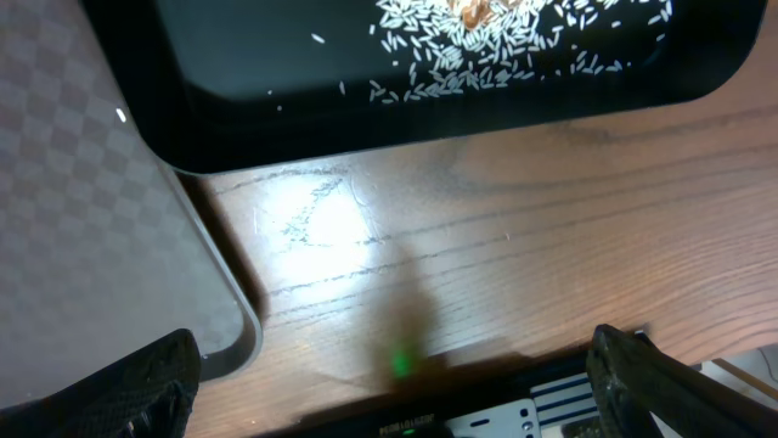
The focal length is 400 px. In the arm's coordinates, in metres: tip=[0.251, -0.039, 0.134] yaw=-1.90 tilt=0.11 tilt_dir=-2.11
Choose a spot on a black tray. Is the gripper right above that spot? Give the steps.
Black tray: at (201, 54)
Where the gripper would land: (359, 166)
Gap right in the picture ~ -0.075 m
Gap up in the picture ~ 0.060 m
Picture right, in the arm's axes = (cos(yaw), sin(yaw)) = (cos(-1.90), sin(-1.90)) = (-0.323, -0.946)
Picture up, in the arm's axes = (-sin(yaw), cos(yaw)) = (0.946, -0.323)
Move = gap right * picture right + gap up * picture up = -0.075 * (-0.323, -0.946) + 0.060 * (0.946, -0.323) = (0.081, 0.052) m
New position = tip + move = (0.251, -0.039) + (0.081, 0.052) = (0.332, 0.013) m
Distance to move = sqrt(0.081**2 + 0.052**2) = 0.096 m
Lined up (within 0.02 m)? 0.096 >= 0.02, so no
